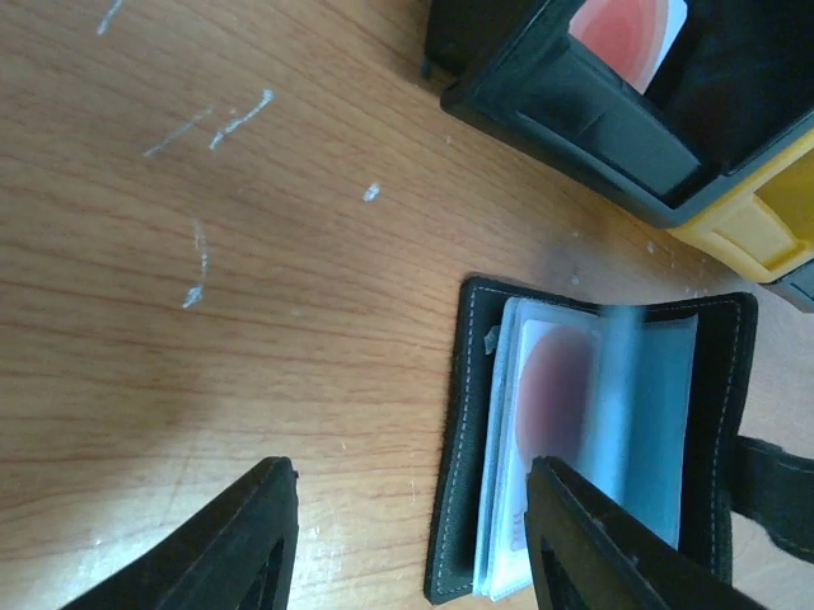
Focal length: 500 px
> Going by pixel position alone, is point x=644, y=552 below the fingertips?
yes
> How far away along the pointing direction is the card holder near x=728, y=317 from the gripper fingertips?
around 6.5 cm
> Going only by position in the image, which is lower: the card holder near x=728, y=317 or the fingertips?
the fingertips
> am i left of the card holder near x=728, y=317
yes
